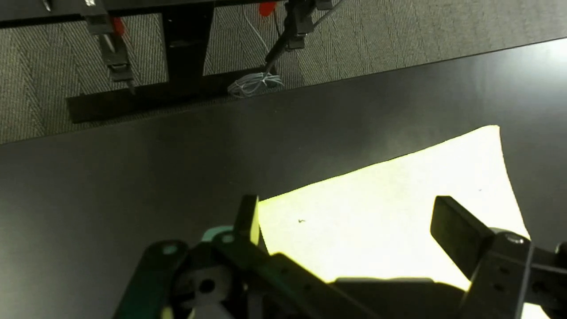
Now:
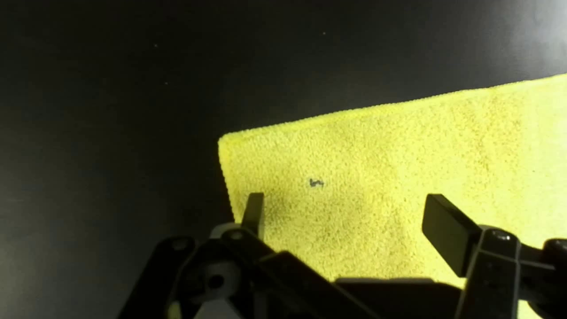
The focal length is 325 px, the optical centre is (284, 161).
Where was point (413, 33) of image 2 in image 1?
[347, 138]
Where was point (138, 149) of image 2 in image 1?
[224, 213]
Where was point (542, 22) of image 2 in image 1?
[419, 119]
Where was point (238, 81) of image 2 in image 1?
[264, 175]
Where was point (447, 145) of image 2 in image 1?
[372, 192]
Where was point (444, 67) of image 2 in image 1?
[366, 152]
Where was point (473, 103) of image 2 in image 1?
[384, 168]
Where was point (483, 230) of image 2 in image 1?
on the gripper
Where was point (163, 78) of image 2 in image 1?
[232, 179]
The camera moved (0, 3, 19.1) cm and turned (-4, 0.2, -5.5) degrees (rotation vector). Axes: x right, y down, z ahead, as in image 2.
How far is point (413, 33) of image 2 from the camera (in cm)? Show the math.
In image 1: (347, 138)
Lens distortion: small
Without the rotation = (347, 138) rotated by (4, -0.2, 5.5) degrees = (349, 121)
Shift in y = 121 - 33 = 88 px
Pixels from centre = 121 - 161 = -40 px
Depth = (focal length * move down - pixels from centre * move ahead) / shift = (325 * 3 - (-40) * 19.1) / 88 = (975 - (-764)) / 88 = 1739 / 88 = 19.8 cm
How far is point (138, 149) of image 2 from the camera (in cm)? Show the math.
In image 1: (224, 213)
Lens distortion: small
Without the rotation = (224, 213) rotated by (4, -0.2, 5.5) degrees = (220, 184)
Shift in x = 220 - 138 = 82 px
Pixels from centre = 220 - 284 = -64 px
Depth = (focal length * move right - pixels from centre * move ahead) / shift = (325 * 0 - (-64) * 19.1) / 82 = (0 - (-1222.4)) / 82 = 1222.4 / 82 = 14.9 cm
